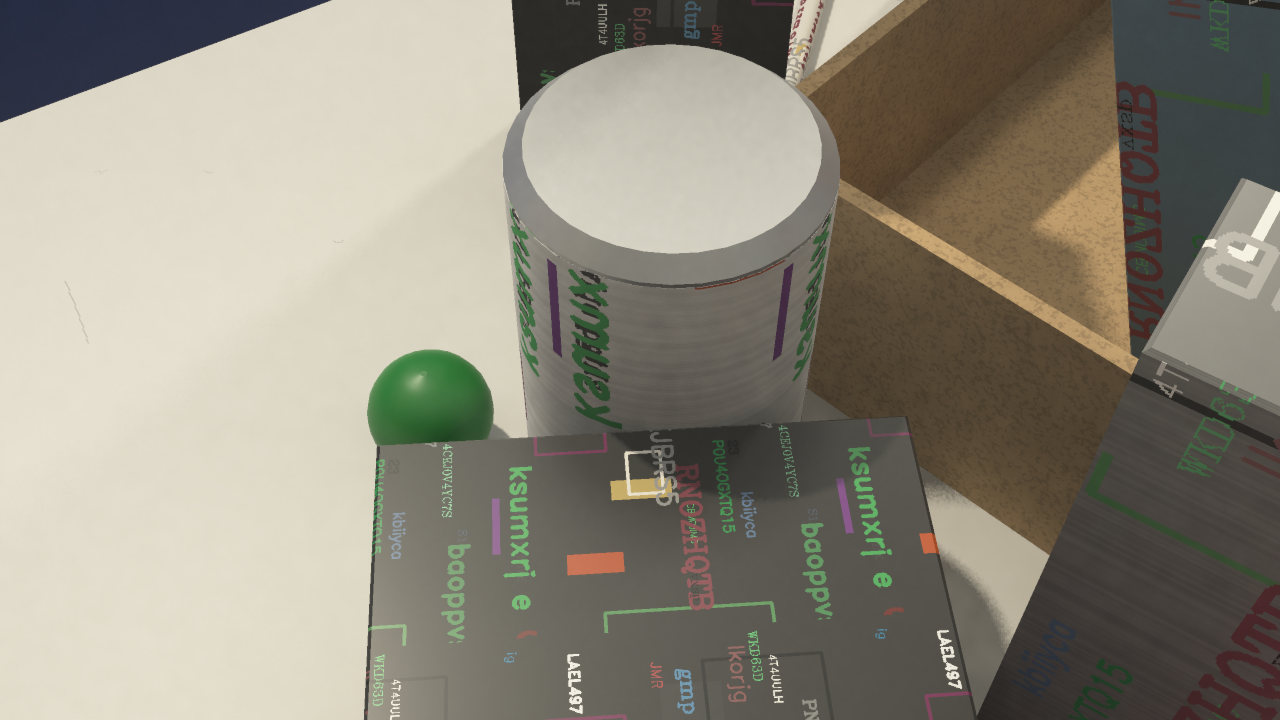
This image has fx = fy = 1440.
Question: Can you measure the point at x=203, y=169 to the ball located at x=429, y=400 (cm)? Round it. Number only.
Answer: 14

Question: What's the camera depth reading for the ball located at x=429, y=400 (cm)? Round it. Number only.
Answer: 35

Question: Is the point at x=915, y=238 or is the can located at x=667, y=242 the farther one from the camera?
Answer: point at x=915, y=238

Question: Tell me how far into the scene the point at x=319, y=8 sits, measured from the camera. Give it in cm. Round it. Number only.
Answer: 49

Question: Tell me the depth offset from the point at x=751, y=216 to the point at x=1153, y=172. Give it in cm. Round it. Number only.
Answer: 7

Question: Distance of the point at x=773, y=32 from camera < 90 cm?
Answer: Yes.

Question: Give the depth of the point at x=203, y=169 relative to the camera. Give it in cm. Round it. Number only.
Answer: 44

